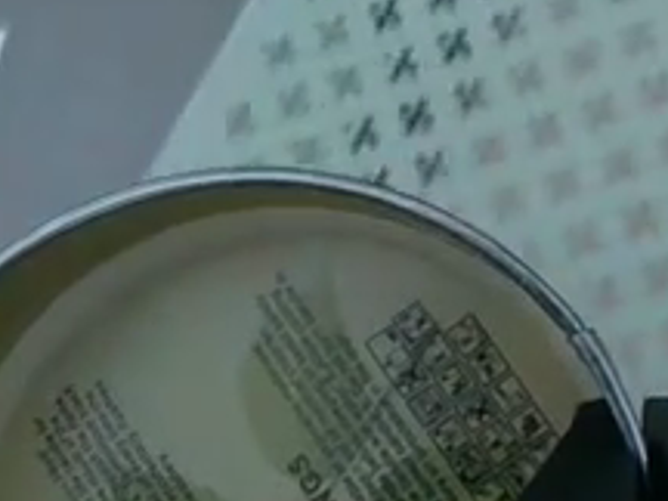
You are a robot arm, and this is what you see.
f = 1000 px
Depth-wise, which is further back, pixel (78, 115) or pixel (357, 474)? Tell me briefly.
Pixel (78, 115) is farther.

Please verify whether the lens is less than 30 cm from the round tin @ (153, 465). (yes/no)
yes

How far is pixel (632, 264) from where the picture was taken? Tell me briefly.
17.0 cm or so.

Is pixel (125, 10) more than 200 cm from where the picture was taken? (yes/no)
no

